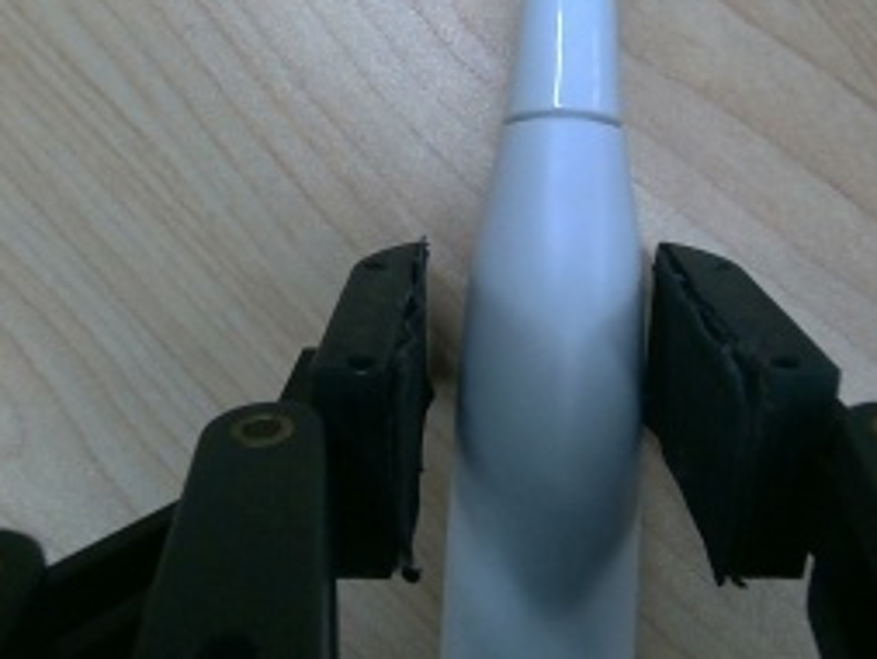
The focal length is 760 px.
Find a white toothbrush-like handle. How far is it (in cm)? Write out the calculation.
Pixel: (566, 102)
Edge pixels: (476, 255), (639, 259)
Size in the image = √((639 − 476)² + (259 − 255)²) = 163 px
Actual size ≈ 1.8 cm
Distance = focal length × actual size ÷ size in the image = 760 × 1.8 ÷ 163 = 8.4 cm
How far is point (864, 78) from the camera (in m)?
0.112
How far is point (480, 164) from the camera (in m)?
0.113
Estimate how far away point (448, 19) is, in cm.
11.4
